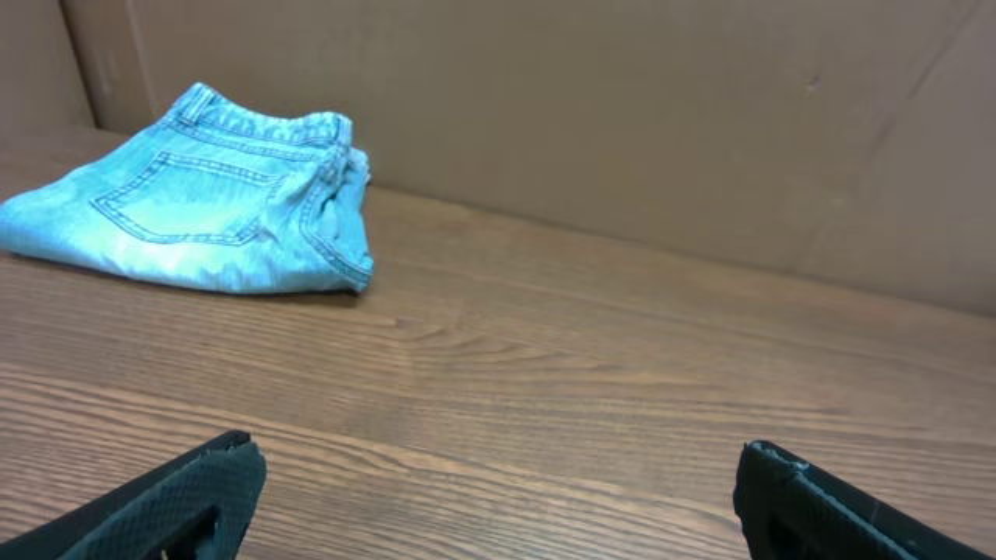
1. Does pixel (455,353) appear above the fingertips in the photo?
Yes.
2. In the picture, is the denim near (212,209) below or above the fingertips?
The denim near (212,209) appears above the fingertips in the picture.
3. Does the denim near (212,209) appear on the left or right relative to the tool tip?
Hmm, left.
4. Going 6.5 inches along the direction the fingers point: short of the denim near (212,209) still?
yes
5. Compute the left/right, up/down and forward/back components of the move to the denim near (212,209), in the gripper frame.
Shift 9.8 inches to the left, 2.5 inches down and 13.7 inches forward.
